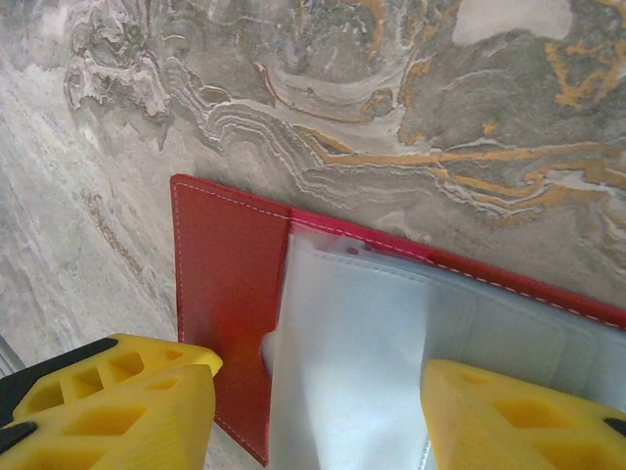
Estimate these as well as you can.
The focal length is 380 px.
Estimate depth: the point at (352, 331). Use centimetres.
10.2 cm
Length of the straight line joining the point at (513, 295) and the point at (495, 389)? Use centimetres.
2.1 cm
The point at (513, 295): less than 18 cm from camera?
Yes
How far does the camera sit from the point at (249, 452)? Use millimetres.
159 mm
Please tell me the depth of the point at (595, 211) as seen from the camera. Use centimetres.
7.2 cm
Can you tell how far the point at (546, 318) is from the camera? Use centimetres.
7.9 cm
